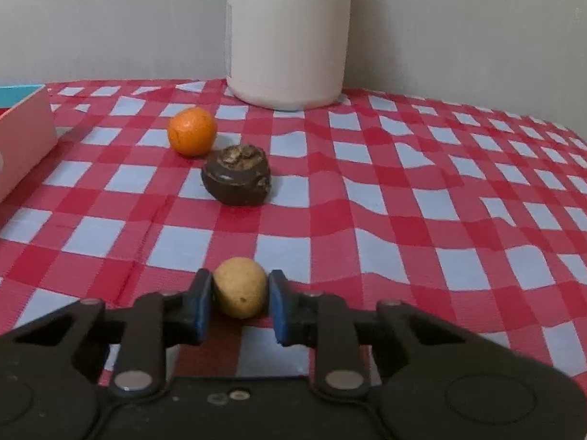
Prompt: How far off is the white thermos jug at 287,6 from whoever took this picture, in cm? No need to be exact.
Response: 29 centimeters

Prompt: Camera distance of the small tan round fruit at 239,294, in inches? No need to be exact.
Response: 5 inches

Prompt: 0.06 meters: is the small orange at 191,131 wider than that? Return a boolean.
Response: False

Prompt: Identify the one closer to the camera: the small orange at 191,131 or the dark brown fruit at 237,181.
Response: The dark brown fruit

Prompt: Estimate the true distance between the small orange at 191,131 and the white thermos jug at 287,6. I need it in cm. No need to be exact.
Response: 15 centimeters

